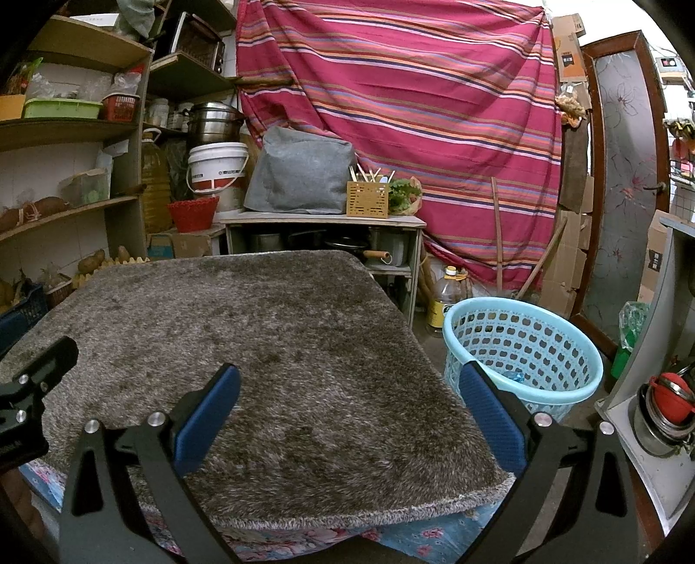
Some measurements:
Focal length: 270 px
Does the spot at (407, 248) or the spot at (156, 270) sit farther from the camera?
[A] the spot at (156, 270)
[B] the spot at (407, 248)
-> [B] the spot at (407, 248)
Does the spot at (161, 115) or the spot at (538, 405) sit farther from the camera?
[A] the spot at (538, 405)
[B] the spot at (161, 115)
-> [B] the spot at (161, 115)
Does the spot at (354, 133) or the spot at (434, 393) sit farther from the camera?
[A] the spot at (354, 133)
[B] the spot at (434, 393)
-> [A] the spot at (354, 133)
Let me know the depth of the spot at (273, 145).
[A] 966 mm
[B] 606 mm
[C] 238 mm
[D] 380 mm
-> [A] 966 mm
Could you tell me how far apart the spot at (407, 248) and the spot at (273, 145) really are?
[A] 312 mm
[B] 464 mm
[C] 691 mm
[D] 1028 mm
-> [C] 691 mm
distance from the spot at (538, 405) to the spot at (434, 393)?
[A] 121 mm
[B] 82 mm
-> [A] 121 mm
